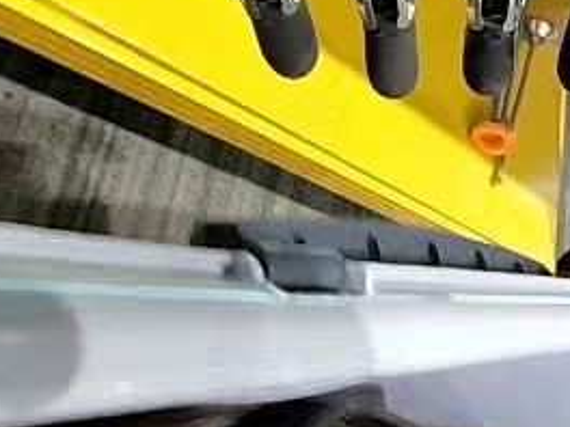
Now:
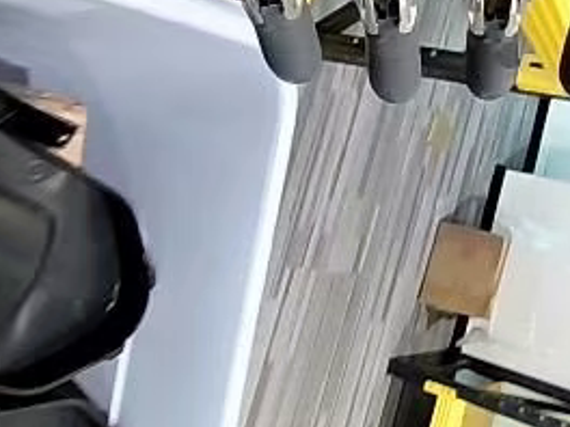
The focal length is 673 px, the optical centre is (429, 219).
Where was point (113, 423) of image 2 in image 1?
out of view
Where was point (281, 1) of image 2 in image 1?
moved
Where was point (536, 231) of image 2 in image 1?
out of view
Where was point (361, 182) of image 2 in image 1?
out of view
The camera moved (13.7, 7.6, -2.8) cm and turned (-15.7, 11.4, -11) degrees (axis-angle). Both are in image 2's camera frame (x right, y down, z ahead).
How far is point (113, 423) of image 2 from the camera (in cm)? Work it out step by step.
In image 1: out of view, so can't triangulate
Depth ≈ 43.3 cm
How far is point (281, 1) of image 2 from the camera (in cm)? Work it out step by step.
In image 1: it moved, so can't triangulate
Depth ≈ 13.9 cm
